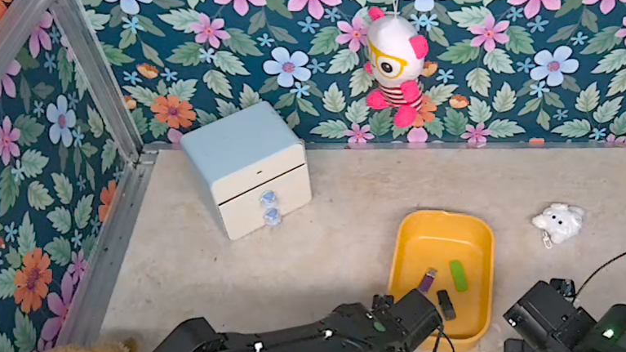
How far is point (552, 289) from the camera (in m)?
0.656
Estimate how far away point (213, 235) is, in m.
1.085
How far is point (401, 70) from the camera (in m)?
0.995
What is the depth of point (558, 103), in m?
1.195
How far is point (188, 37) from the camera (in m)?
1.070
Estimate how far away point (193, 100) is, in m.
1.175
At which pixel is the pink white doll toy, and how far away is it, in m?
(397, 50), 0.983 m
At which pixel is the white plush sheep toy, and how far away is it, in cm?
(561, 224), 106.5 cm
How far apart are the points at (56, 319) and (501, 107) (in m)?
0.901
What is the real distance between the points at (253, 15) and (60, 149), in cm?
40.8
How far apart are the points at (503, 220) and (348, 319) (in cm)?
52.2
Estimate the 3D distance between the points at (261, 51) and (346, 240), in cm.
37.9
